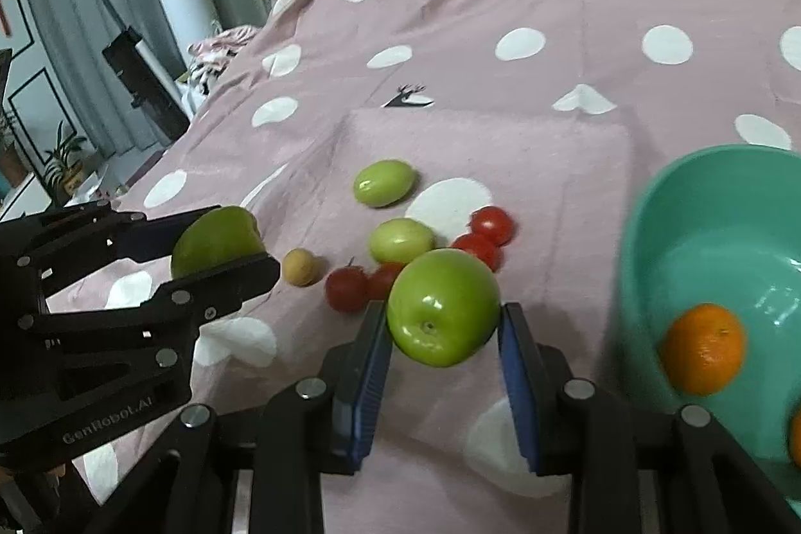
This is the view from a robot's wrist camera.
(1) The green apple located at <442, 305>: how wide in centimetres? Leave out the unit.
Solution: 3.5
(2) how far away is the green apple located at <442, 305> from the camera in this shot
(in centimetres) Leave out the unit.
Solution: 10.3
